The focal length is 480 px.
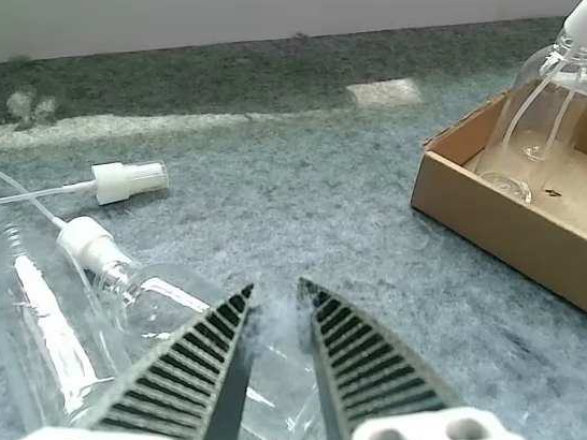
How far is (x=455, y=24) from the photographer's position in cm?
51.4

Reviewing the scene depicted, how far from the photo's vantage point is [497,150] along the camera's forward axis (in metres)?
0.31

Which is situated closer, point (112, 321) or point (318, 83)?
point (112, 321)

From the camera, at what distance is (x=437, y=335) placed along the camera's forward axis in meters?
0.24

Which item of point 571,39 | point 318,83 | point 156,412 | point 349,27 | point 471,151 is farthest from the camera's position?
point 349,27

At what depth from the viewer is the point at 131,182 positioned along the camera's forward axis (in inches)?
11.06

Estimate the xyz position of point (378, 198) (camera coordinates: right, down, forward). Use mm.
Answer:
(54, -14, 308)

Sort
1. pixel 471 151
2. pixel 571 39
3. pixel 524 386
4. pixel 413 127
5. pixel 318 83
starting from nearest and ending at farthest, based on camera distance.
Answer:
pixel 524 386 → pixel 571 39 → pixel 471 151 → pixel 413 127 → pixel 318 83

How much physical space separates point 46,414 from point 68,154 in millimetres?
177

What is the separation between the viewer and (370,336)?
107 millimetres

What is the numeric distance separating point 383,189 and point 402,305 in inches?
3.58

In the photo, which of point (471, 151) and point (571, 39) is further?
point (471, 151)

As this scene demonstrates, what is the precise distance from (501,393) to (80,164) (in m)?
0.27

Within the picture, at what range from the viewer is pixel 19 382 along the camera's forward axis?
20.4 cm

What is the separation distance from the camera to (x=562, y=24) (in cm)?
53.7

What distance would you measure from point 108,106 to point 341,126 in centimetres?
17.4

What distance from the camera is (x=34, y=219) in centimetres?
27.2

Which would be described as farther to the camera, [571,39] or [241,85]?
[241,85]

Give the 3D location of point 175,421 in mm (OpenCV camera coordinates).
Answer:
(-21, 36, 87)

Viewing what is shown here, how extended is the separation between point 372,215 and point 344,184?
0.104 feet

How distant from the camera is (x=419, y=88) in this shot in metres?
0.41

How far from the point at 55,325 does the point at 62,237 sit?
4.3 centimetres

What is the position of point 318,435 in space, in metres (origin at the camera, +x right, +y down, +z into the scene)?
(0.010, 0.088, 0.198)
